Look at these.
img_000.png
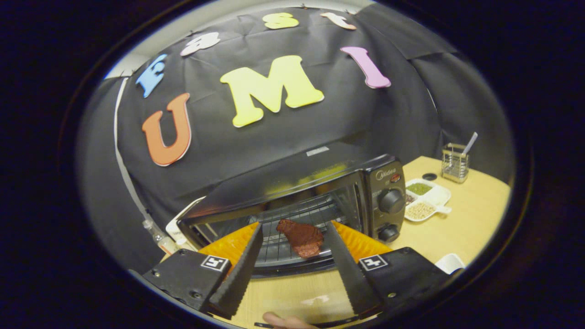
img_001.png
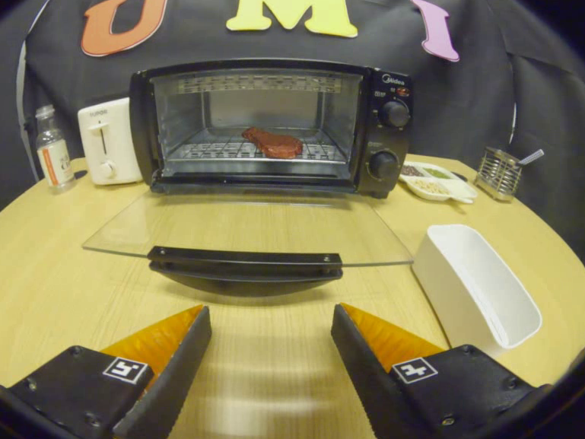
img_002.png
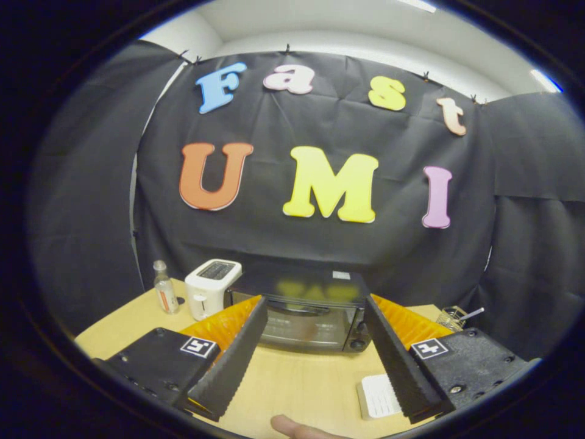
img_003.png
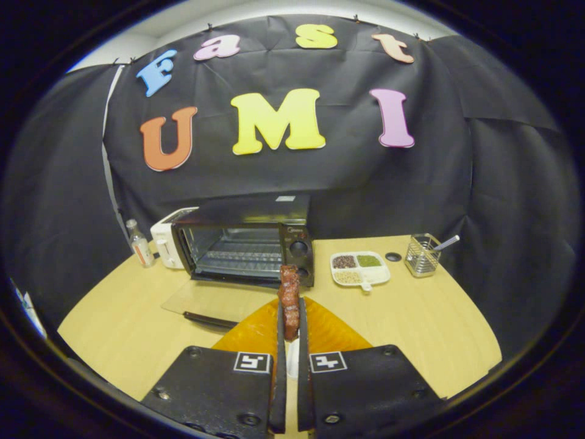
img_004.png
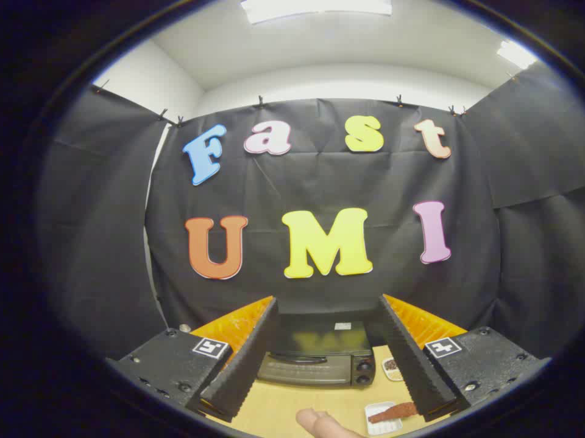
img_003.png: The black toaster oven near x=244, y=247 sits 58 cm from the camera.
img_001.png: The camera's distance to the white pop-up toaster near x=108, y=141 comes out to 27 cm.
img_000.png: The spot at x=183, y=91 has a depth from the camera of 40 cm.
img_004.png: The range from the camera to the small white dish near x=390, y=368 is 40 cm.
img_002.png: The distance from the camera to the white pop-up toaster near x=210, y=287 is 44 cm.
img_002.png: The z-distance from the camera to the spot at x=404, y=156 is 69 cm.
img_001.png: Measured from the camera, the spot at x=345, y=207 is 32 cm away.
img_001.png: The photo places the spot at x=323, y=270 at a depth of 16 cm.
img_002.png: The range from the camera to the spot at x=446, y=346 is 5 cm.
